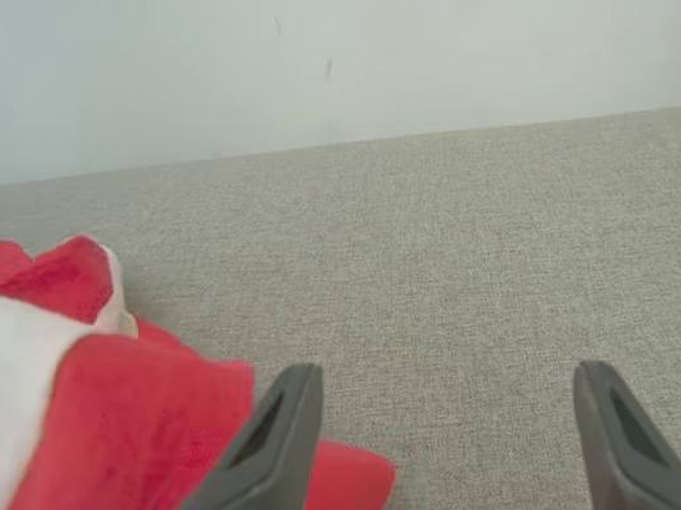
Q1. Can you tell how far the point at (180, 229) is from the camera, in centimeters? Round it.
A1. ~34 centimeters.

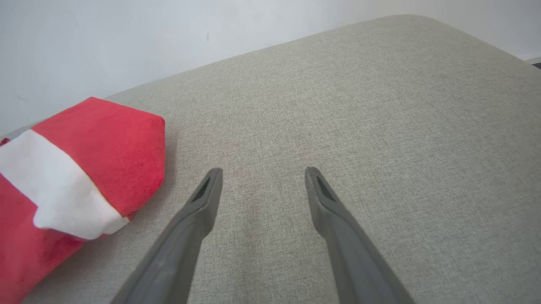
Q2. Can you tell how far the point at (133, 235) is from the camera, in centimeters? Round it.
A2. ~16 centimeters.

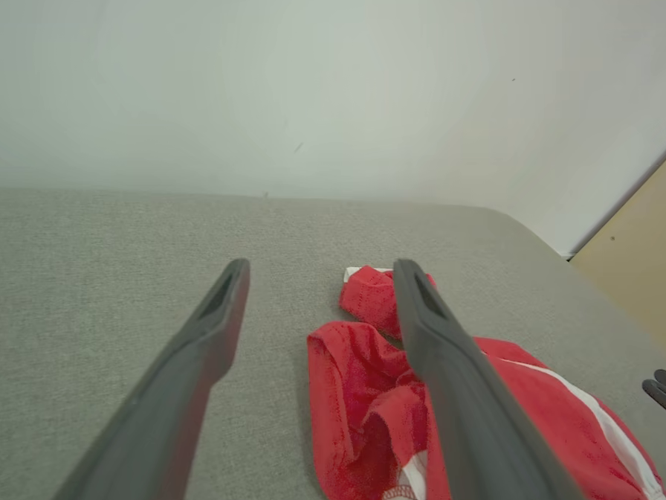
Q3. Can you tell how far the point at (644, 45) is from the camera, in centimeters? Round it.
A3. ~75 centimeters.

